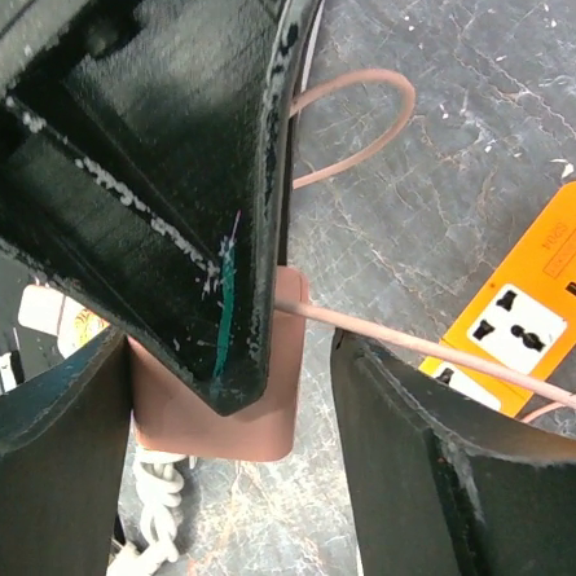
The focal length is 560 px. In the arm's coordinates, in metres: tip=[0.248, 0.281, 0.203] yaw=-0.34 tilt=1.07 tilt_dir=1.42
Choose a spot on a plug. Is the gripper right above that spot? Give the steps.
Plug: at (263, 427)
Where the gripper would land: (233, 330)
Gap right in the image ~ 0.011 m
Gap up in the image ~ -0.024 m
Image right, in the arm's axes = (cos(yaw), sin(yaw)) = (cos(-0.34), sin(-0.34)) = (0.943, -0.333)
Image up, in the arm's axes = (-sin(yaw), cos(yaw)) = (0.333, 0.943)
Move = gap right * image right + gap up * image up = 0.011 * (0.943, -0.333) + (-0.024) * (0.333, 0.943) = (0.002, -0.026) m
New position = tip + move = (0.248, 0.281) + (0.002, -0.026) = (0.250, 0.255) m
Distance to move = sqrt(0.002**2 + (-0.026)**2) = 0.026 m
Lined up (within 0.02 m)? 0.026 >= 0.02, so no
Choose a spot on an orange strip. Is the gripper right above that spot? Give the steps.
Orange strip: at (548, 298)
Where the gripper would land: (233, 330)
Gap right in the image ~ 0.103 m
Gap up in the image ~ 0.018 m
Image right, in the arm's axes = (cos(yaw), sin(yaw)) = (cos(-0.34), sin(-0.34)) = (0.943, -0.333)
Image up, in the arm's axes = (-sin(yaw), cos(yaw)) = (0.333, 0.943)
Move = gap right * image right + gap up * image up = 0.103 * (0.943, -0.333) + 0.018 * (0.333, 0.943) = (0.103, -0.017) m
New position = tip + move = (0.248, 0.281) + (0.103, -0.017) = (0.351, 0.264) m
Distance to move = sqrt(0.103**2 + (-0.017)**2) = 0.104 m
Lined up (within 0.02 m)? 0.104 >= 0.02, so no
